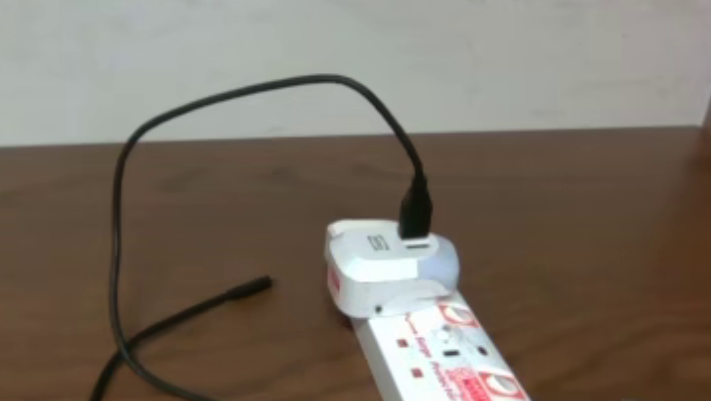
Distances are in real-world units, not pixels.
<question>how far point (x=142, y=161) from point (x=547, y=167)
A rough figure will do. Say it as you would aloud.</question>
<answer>Fourteen inches</answer>
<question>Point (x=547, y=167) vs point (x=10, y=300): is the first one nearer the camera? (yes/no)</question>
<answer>No</answer>
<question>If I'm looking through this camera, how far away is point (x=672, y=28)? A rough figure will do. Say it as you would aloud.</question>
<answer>Twenty-six inches</answer>
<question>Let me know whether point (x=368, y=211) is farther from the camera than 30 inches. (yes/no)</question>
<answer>No</answer>
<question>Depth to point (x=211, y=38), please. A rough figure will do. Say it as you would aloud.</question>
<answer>Twenty-one inches</answer>
